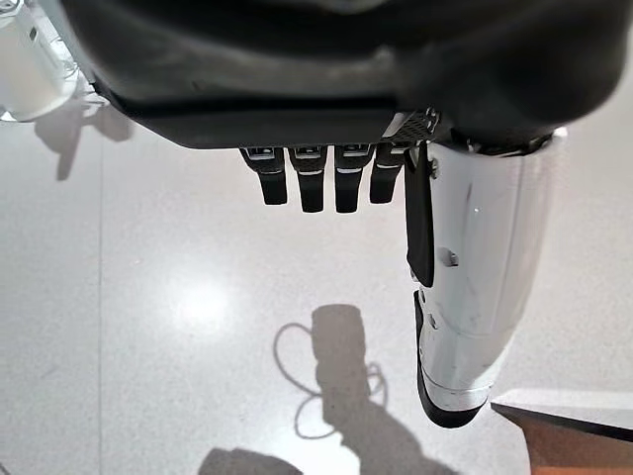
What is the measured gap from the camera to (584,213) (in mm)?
626

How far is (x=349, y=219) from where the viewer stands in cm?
64.2

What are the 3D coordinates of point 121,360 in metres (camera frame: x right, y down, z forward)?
(-0.328, 0.204, 0.513)

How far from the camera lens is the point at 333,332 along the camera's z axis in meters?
0.52

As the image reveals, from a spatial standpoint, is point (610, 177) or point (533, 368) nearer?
point (533, 368)

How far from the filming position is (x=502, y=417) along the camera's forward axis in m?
0.45

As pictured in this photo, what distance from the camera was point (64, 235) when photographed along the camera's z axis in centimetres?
64.2

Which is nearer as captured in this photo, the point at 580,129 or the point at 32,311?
the point at 32,311

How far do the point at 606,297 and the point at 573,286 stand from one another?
0.175 ft

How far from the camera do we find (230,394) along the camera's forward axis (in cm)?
47.8

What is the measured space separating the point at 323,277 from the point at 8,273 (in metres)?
0.60

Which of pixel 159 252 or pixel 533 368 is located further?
pixel 159 252

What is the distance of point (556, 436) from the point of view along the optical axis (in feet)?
1.42

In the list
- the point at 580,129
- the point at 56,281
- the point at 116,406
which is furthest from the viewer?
the point at 580,129

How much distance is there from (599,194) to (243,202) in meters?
0.73

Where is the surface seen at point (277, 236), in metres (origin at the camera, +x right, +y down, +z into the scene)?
(-0.094, 0.005, 0.626)

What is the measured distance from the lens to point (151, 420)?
1.527ft

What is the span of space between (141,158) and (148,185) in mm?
90

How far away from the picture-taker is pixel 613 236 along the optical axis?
0.60 m

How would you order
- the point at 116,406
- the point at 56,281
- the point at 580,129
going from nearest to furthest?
1. the point at 116,406
2. the point at 56,281
3. the point at 580,129

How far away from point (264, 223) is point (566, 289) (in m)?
0.56

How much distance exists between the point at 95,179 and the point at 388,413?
75.7 centimetres

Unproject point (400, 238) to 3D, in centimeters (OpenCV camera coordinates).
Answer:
(14.3, 1.1, 61.4)
